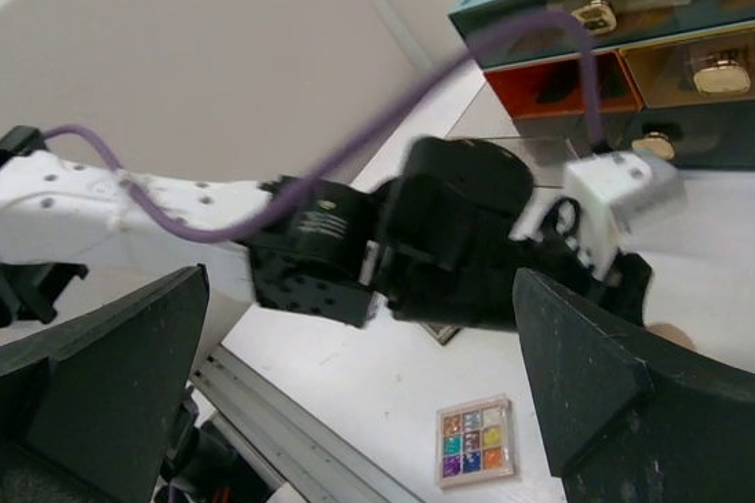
**Question:** Figure out the distance from the fingertips to the multicolour palette at (474, 448). Answer in a sentence.
**Answer:** The fingertips are 14.8 inches from the multicolour palette at (474, 448).

